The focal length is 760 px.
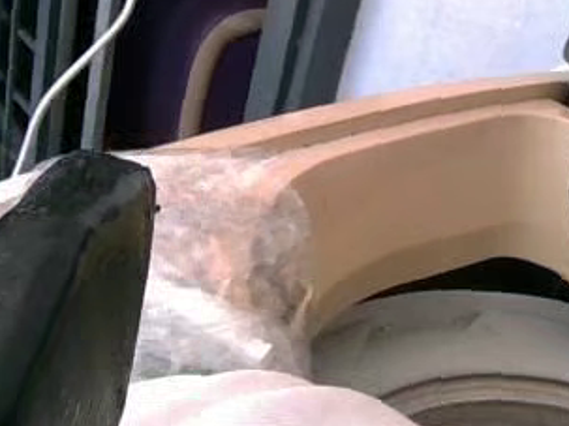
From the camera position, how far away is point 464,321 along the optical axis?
420mm

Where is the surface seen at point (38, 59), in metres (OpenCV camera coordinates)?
(-0.484, -0.305, 1.508)

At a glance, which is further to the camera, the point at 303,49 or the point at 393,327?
the point at 303,49

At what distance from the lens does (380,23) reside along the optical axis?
0.794 metres

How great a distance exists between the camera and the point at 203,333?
0.222 m

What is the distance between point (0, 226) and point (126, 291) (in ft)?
0.059

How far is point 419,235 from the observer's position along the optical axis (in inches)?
15.98

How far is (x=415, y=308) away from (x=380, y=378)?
5.0 cm

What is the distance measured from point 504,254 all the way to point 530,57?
275 millimetres

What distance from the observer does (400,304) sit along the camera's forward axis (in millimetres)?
408

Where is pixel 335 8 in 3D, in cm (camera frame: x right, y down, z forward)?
(5.5, -22.0, 80.1)

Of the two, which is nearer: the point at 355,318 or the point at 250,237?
the point at 250,237

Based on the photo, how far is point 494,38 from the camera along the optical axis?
685 mm

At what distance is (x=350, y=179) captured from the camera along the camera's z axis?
35.1 centimetres

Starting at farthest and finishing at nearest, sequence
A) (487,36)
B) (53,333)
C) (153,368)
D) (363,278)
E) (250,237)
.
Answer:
(487,36), (363,278), (250,237), (153,368), (53,333)

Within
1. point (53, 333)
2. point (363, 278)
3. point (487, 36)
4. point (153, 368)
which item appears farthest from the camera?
point (487, 36)

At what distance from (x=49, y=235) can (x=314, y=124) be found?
276mm

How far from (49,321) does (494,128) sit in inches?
14.44

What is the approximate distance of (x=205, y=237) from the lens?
0.266 meters

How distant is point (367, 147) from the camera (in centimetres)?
35.2

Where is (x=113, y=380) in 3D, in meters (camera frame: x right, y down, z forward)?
(-0.019, 0.019, 0.091)

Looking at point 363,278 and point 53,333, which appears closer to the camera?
point 53,333

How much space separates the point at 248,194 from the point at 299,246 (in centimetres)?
3.4
